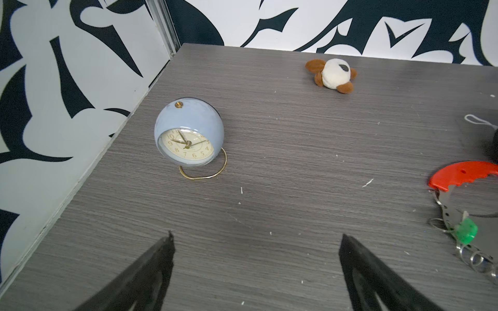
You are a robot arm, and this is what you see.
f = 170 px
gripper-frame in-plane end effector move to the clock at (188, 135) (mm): left: 78; up: 7
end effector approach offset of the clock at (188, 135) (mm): 136
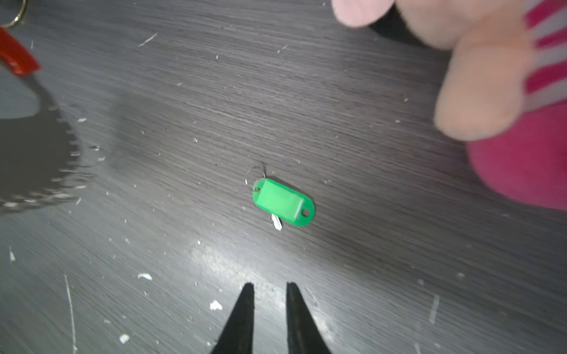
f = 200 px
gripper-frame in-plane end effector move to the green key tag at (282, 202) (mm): right: 10; up: 6
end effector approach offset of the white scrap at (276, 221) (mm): 61
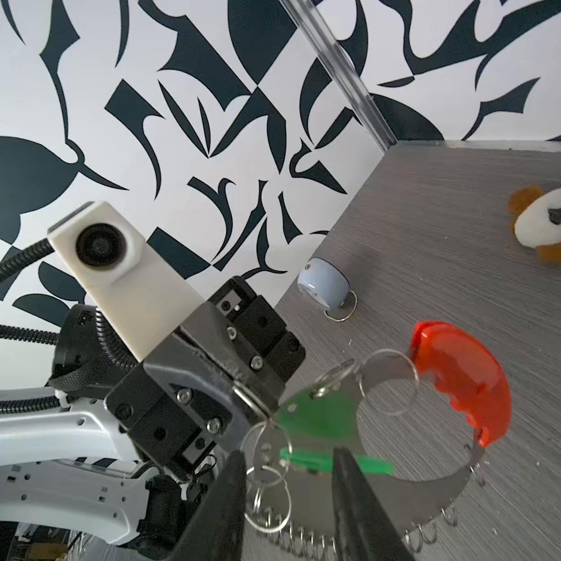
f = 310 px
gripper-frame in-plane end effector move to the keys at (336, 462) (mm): right: 14; up: 8
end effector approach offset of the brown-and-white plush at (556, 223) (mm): 277
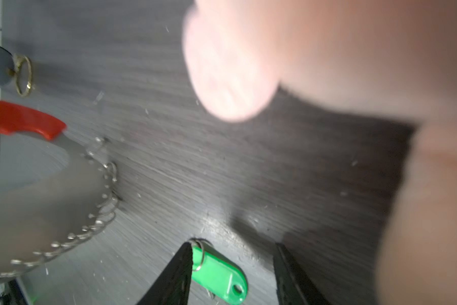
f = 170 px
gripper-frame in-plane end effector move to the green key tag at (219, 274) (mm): left: 8; down: 30
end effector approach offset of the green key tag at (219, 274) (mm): 6
